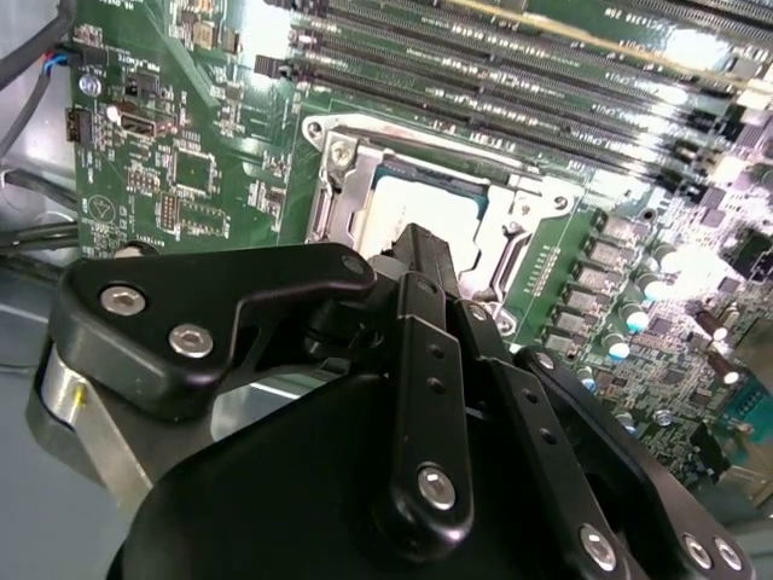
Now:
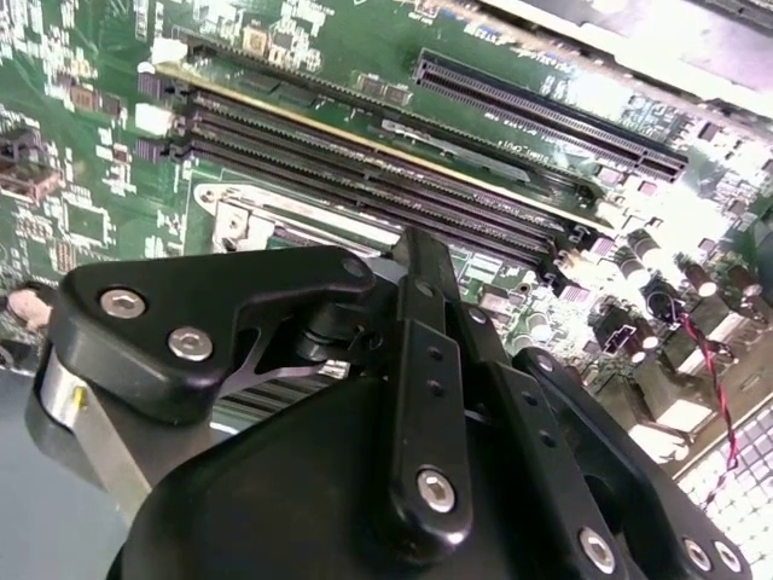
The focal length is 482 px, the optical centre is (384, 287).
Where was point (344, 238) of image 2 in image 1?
[452, 167]
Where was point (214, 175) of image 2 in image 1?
[323, 107]
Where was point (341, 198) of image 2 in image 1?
[453, 117]
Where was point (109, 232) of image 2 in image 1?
[214, 180]
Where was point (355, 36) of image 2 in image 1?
out of view
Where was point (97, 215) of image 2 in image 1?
[204, 162]
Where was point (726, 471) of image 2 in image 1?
out of view
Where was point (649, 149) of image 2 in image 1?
out of view
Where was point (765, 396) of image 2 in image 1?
out of view
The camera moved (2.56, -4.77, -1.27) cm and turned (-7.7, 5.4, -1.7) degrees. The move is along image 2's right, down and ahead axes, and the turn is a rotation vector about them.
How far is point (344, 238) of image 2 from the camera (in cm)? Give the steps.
Match in image 1: (452, 167)
Lens distortion: small
Without the rotation = (452, 167) rotated by (7.7, -5.4, 1.7) degrees = (413, 98)
Disparity in y = 98 - 238 = -140 px
Pixels from centre = 98 - 287 = -189 px
Depth = (focal length * move down - pixels from centre * move ahead) / disparity = (482 * (-4.77) - (-189) * (-1.27)) / (-140) = (-2299.14 - 240.03) / (-140) = -2539.17 / (-140) = 18.1 cm
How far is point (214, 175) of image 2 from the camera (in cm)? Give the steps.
Match in image 1: (323, 107)
Lens distortion: small
Without the rotation = (323, 107) rotated by (7.7, -5.4, 1.7) degrees = (278, 22)
Disparity in y = 22 - 175 = -153 px
Pixels from centre = 22 - 287 = -265 px
Depth = (focal length * move down - pixels from centre * move ahead) / disparity = (482 * (-4.77) - (-265) * (-1.27)) / (-153) = (-2299.14 - 336.55) / (-153) = -2635.69 / (-153) = 17.2 cm
